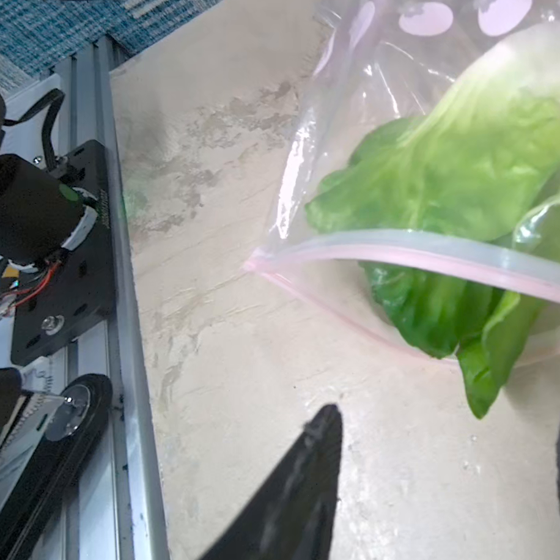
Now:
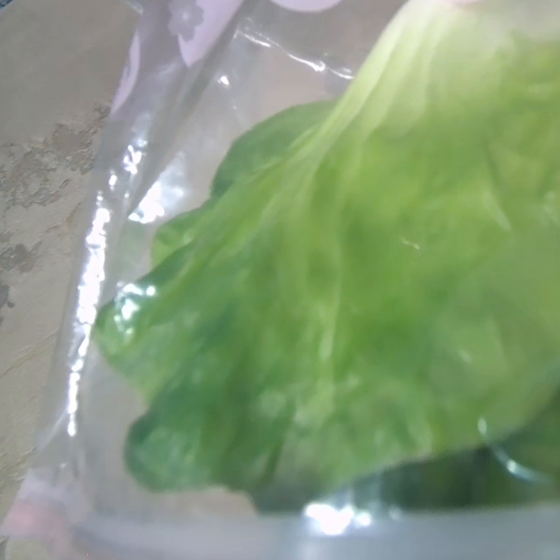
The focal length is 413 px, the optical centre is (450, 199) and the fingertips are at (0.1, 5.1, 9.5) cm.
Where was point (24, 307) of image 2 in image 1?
[209, 207]
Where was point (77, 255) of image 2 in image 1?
[245, 180]
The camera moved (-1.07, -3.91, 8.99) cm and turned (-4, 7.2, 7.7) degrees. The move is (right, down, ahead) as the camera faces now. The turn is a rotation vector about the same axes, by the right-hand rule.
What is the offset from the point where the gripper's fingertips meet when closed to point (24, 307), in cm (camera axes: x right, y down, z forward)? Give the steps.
Same point in image 1: (209, 207)
Lens distortion: small
With the camera's turn undone = (209, 207) rotated by (4, -7.2, -7.7) degrees = (136, 216)
Parallax in x = 136 - 24 = 112 px
Pixels from centre = 136 - 450 = -314 px
Depth = (focal length * move right - pixels from centre * move ahead) / parallax = (413 * (-1.07) - (-314) * 8.99) / 112 = (-441.91 - (-2822.86)) / 112 = 2380.95 / 112 = 21.3 cm
Right of the camera ~ -22.1 cm
Down from the camera ~ 5.2 cm
From the fingertips = (right, down, depth) - fingertips = (-22.1, 5.2, 21.3) - (0.1, 5.1, 9.5) = (-22.2, 0.1, 11.8) cm
Between the fingers? no
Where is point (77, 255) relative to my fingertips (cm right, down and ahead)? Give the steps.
Same point in image 1: (245, 180)
Lens distortion: small
With the camera's turn undone = (245, 180) rotated by (4, -7.2, -7.7) degrees = (172, 182)
Parallax in x = 172 - 77 = 95 px
Pixels from centre = 172 - 450 = -278 px
Depth = (focal length * move right - pixels from centre * move ahead) / parallax = (413 * (-1.07) - (-278) * 8.99) / 95 = (-441.91 - (-2499.22)) / 95 = 2057.31 / 95 = 21.7 cm
Right of the camera ~ -19.7 cm
Down from the camera ~ 2.8 cm
From the fingertips = (right, down, depth) - fingertips = (-19.7, 2.8, 21.7) - (0.1, 5.1, 9.5) = (-19.8, -2.3, 12.2) cm
Between the fingers? no
